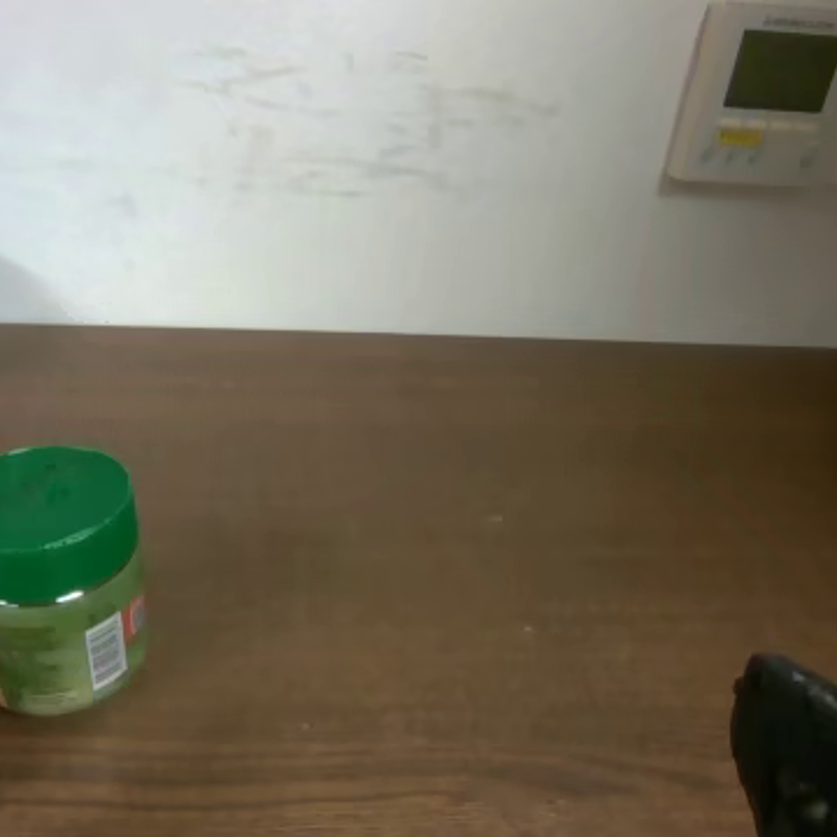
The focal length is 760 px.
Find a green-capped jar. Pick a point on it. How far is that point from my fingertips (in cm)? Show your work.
Where the fingertips would meet: at (345, 692), depth ≈ 9.5 cm
Green-capped jar: at (40, 508), depth ≈ 26.5 cm
Forward = object depth − fingertip depth = 26.5 − 9.5 = 17.0 cm
Right of the fingertips ≈ -10.8 cm
Down from the fingertips ≈ -0.2 cm
Straight-line distance = √(forward² + right² + down²) = √(17.0² + (-10.8)² + (-0.2)²) = 20.1 cm
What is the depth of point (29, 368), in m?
0.54
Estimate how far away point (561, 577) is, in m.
0.38
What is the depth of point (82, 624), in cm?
26.7
